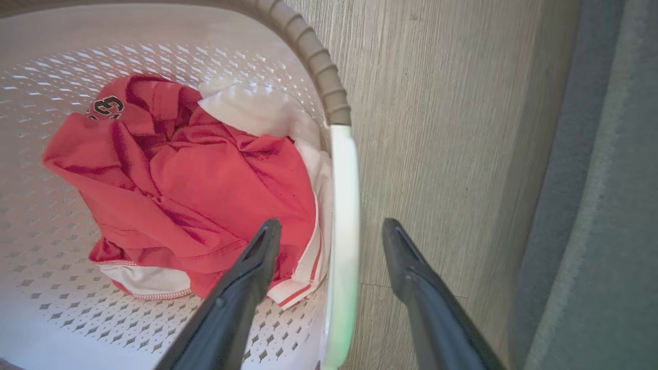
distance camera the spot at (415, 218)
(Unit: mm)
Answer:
That's 271 mm.
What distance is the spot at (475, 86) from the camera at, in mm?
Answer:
It's 249 mm away.
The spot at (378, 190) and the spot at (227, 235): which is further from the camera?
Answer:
The more distant is the spot at (378, 190).
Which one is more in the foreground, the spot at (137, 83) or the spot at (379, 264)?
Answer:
The spot at (137, 83), I think.
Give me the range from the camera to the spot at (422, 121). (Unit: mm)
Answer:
Roughly 259 mm.
